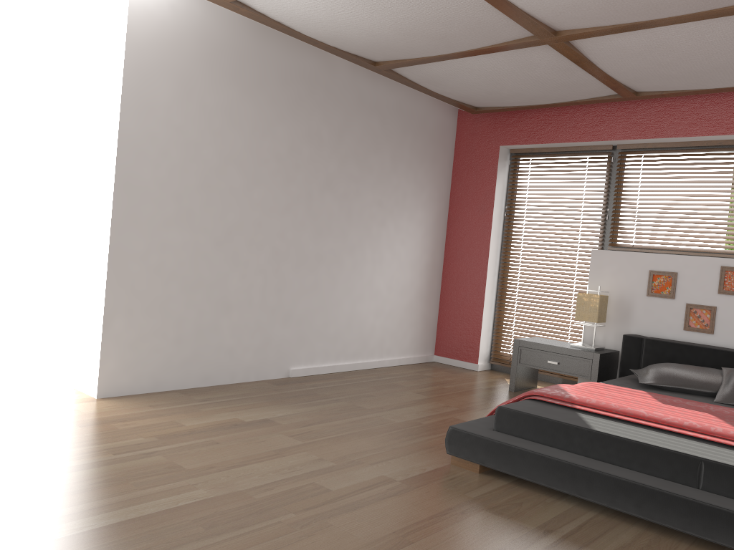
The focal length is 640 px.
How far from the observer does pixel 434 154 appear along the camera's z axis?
5.97 metres

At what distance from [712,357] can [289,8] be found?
11.8ft

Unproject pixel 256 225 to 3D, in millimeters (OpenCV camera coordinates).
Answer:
(-778, -350, 4466)

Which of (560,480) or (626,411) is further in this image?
(626,411)

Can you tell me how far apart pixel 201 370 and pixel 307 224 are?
1350 millimetres

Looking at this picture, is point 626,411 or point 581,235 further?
point 581,235

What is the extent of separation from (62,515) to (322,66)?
363 cm

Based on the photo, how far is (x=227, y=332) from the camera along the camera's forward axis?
172 inches

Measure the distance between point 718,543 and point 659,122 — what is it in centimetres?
355

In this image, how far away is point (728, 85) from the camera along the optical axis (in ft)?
14.2

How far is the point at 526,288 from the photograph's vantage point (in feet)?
19.2

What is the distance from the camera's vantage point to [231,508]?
2.36m

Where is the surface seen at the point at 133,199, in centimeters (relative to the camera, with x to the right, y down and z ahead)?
(-138, -45, 376)

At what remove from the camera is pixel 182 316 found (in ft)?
13.4

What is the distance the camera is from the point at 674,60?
383 cm

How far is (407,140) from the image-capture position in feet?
18.5

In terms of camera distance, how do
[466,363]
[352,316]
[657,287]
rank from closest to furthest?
[657,287] → [352,316] → [466,363]

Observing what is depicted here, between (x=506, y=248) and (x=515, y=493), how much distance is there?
3528 millimetres

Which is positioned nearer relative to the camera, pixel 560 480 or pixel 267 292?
pixel 560 480

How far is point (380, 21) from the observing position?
3635 mm

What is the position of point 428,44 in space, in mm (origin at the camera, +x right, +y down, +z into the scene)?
(384, -1449, 3985)

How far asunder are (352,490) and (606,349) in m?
3.05

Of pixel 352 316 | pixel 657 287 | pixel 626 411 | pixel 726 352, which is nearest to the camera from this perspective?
pixel 626 411
